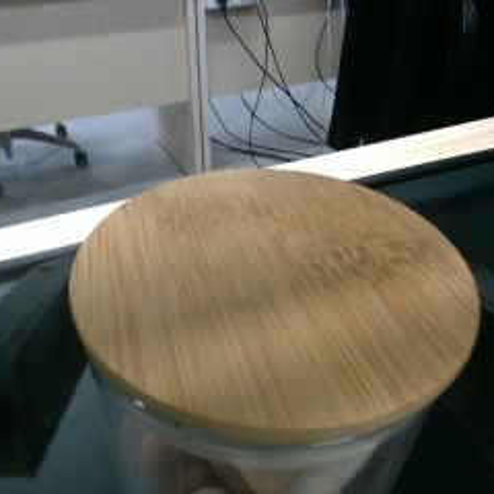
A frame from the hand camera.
what depth is the round bamboo lid at
5.9 centimeters.
Quick check: width of the round bamboo lid?
5.4 centimeters.
